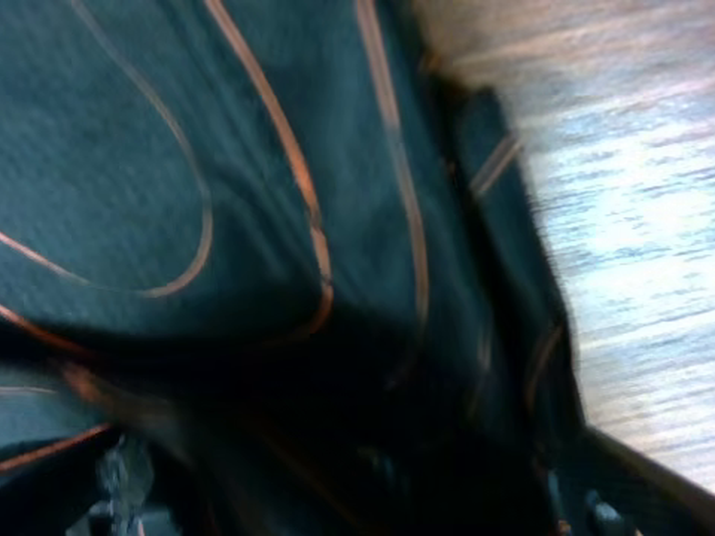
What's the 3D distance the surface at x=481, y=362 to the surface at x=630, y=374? Just about 3.7 cm.
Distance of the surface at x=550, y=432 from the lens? About 9.2 cm from the camera.
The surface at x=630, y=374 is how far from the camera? The depth is 9.9 cm.
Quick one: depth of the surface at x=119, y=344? I'd say 8.3 cm.
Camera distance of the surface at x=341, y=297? 7.9 cm or so.
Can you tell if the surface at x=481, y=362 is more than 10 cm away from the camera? no
